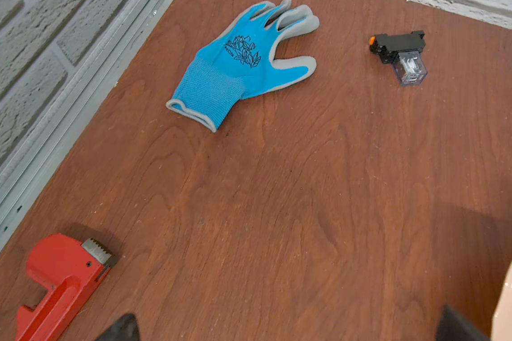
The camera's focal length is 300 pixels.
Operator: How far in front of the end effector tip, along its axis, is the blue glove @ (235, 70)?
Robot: I'd say 30.2 cm.
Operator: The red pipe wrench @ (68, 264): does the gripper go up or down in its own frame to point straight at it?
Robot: For pointing at the red pipe wrench @ (68, 264), the required vertical shift in the gripper's own frame is down.
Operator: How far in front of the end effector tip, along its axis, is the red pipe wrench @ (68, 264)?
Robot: I'd say 11.8 cm.
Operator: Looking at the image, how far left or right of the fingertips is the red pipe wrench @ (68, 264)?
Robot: Roughly 18.2 cm left for the red pipe wrench @ (68, 264).
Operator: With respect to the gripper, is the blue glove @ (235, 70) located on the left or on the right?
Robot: Hmm, left.
